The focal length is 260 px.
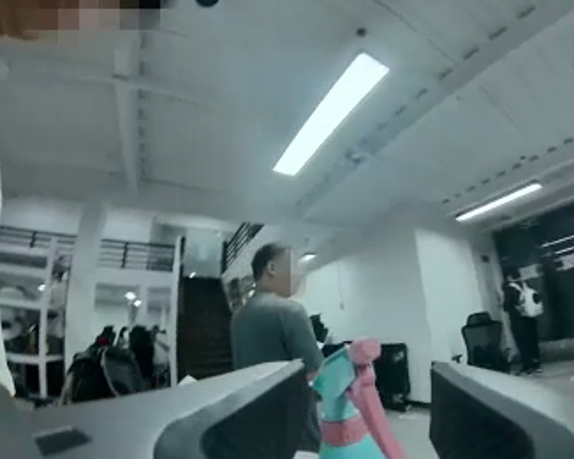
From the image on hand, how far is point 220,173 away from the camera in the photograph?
10.059 feet

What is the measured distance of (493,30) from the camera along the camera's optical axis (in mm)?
1191

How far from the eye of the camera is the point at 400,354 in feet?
10.56

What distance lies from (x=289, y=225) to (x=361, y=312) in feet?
6.12

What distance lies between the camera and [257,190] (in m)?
3.45

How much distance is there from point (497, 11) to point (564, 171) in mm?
3088

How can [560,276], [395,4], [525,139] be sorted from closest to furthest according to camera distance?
1. [395,4]
2. [525,139]
3. [560,276]

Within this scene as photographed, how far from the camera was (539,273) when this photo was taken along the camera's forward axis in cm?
342.4

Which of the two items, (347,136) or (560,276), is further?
(560,276)

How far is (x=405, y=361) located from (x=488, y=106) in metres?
3.33

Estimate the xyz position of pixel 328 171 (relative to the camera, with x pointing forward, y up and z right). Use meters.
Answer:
(3.028, 0.675, 0.459)

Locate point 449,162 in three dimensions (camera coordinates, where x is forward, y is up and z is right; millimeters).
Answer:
(2709, 831, 1892)

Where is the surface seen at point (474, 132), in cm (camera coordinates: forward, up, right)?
(218.0, 103.8, 185.5)

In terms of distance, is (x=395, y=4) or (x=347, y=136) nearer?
(x=395, y=4)

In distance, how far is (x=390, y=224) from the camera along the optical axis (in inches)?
154.05

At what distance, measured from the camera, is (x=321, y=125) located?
174.5 centimetres

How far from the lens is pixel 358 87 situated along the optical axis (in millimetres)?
1411

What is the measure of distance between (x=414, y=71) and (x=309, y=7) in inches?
35.33

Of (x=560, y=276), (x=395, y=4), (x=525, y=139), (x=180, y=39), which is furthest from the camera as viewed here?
(x=560, y=276)

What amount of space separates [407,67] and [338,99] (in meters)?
0.69

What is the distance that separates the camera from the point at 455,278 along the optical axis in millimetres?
3416

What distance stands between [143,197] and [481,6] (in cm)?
370.5

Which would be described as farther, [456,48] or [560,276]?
[560,276]
